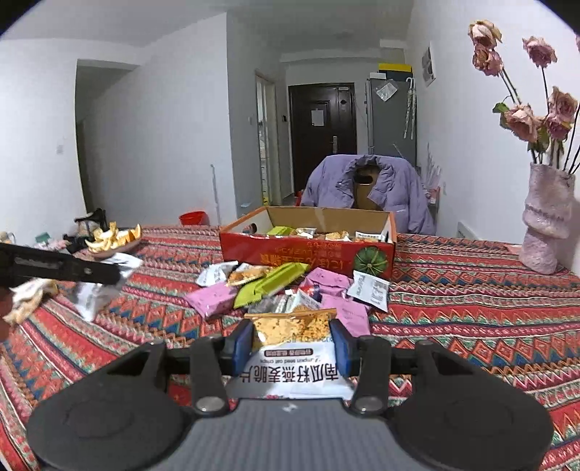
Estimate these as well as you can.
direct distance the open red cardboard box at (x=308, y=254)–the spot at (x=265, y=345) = 35.3cm
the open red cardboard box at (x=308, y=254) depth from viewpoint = 46.6cm
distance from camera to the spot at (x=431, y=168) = 201.4cm
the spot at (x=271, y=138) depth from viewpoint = 393.7cm
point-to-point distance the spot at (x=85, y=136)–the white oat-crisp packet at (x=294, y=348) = 499.5cm
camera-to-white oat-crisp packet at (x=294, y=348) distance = 11.7cm
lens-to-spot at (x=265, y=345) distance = 11.9cm
